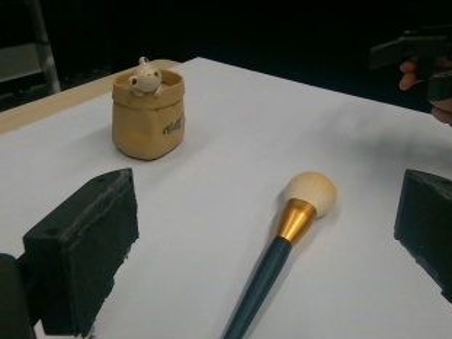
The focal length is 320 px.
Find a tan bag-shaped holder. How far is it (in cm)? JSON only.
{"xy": [147, 115], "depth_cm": 31.7}
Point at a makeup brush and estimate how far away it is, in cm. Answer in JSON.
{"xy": [310, 191], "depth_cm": 28.2}
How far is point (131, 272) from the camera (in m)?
0.229
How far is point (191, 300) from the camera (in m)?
0.216
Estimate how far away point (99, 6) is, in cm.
184.4
